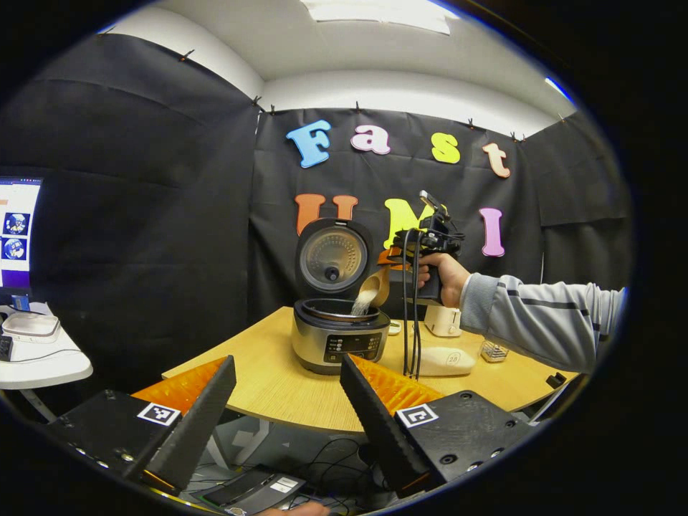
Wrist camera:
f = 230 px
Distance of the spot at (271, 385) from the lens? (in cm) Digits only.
37.2
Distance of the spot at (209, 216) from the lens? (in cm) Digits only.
84.9
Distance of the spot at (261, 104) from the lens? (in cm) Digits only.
116.6
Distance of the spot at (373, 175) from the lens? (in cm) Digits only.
114.7
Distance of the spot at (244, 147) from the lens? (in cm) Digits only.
100.2
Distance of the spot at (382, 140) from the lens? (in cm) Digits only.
115.1
